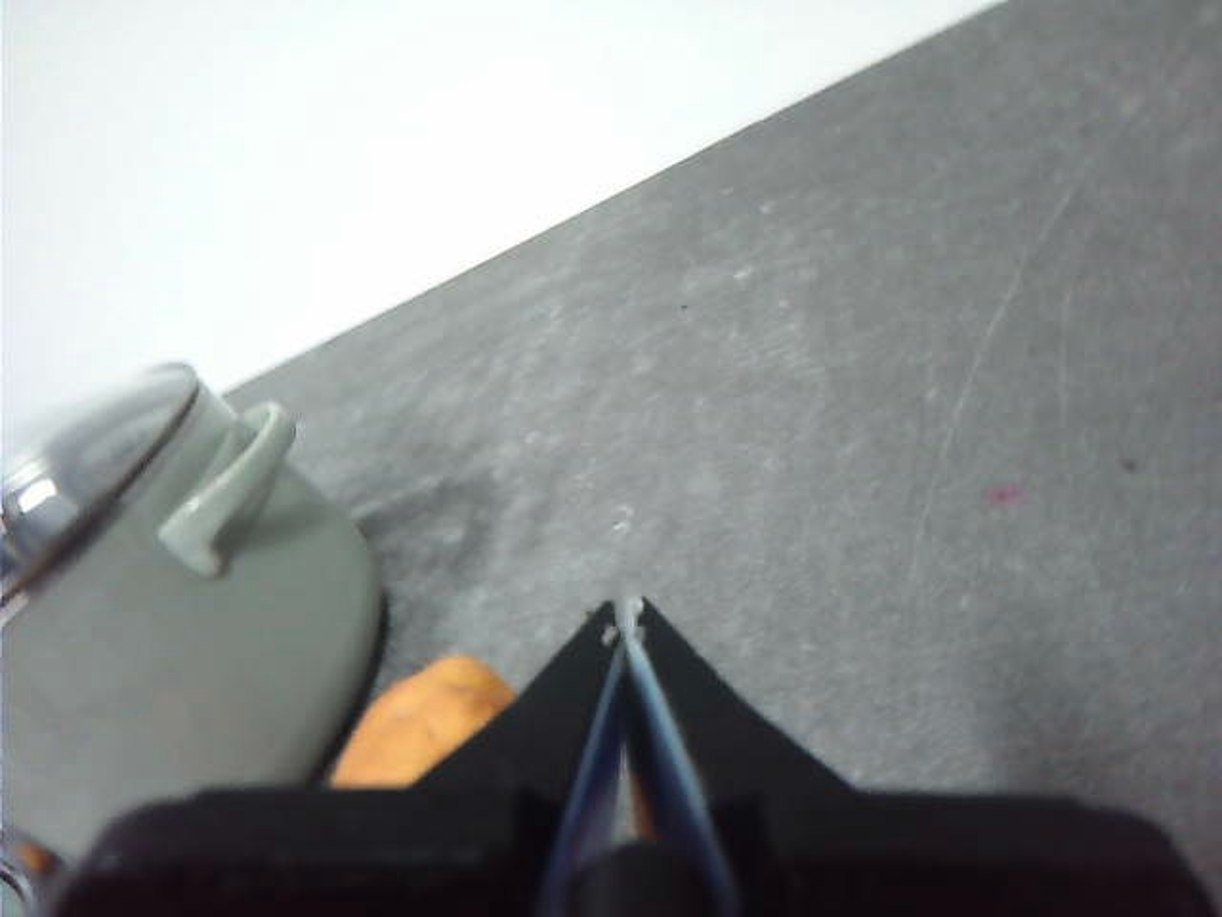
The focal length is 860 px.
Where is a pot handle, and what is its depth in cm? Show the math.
Location: (239, 488)
Opposite edges: (182, 560), (287, 415)
Apparent size = sqrt((287 - 182)^2 + (560 - 415)^2) = 179 px
Physical size ≈ 6.3 cm
Depth = focal length * physical size / apparent size = 860 * 6.3 / 179 = 30.3 cm
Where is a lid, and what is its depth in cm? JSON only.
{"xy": [69, 463], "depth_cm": 42.3}
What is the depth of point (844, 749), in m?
0.243
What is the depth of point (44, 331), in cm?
94.3
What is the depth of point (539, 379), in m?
0.550
